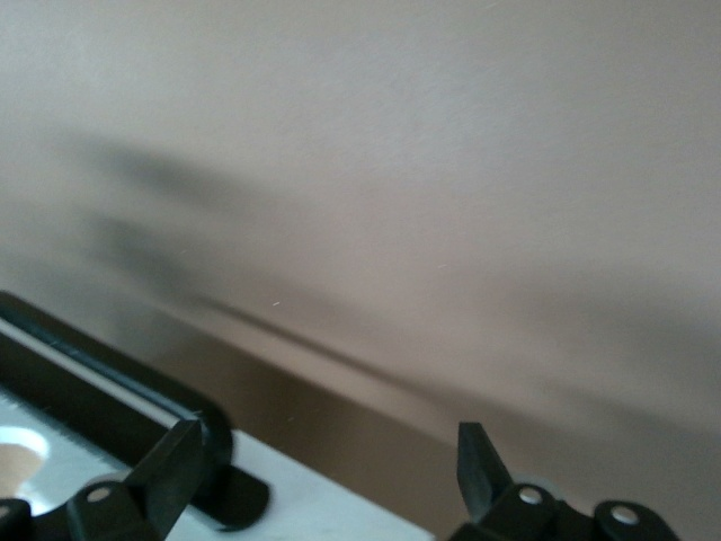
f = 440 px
- If I'm looking through this camera, how far away is the spot seen at (114, 384)? [centimetres] Roughly is fine.
- ~20 cm
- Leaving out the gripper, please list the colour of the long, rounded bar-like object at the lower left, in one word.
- Black
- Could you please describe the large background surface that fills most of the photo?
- A plain, greyish-beige surface with soft shadows
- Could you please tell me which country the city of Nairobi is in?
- Kenya
- Find the depth of the spot at pixel (409, 77). [centimetres] Roughly is fine.
- ~26 cm
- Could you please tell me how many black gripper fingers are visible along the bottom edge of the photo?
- There are two black gripper fingers visible.
- Need depth of the spot seen at (327, 513) from the camera. [centimetres] Roughly is fine.
- ~18 cm
